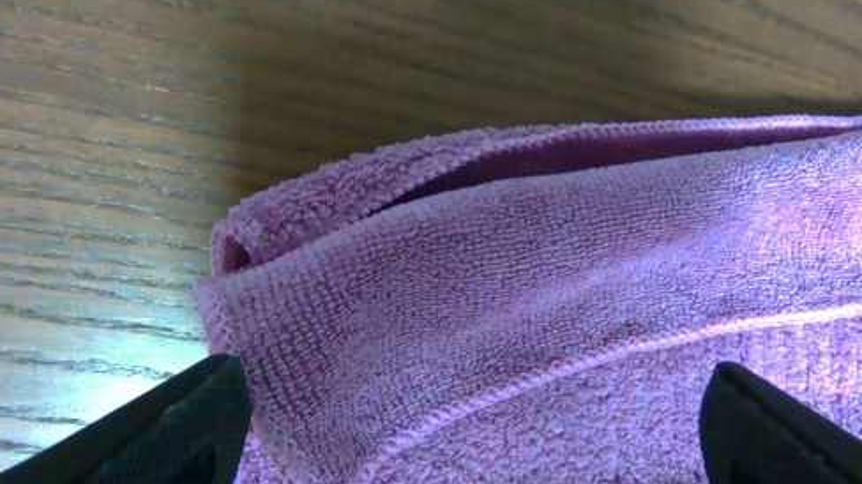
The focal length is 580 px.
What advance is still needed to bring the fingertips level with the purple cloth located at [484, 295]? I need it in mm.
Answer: Roughly 31 millimeters.
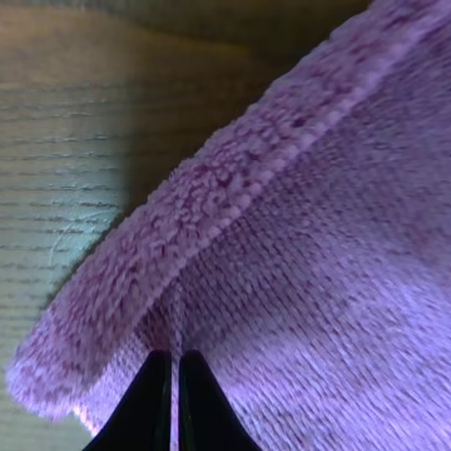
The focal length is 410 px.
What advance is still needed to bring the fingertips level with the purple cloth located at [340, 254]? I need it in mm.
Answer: Roughly 6 millimeters.
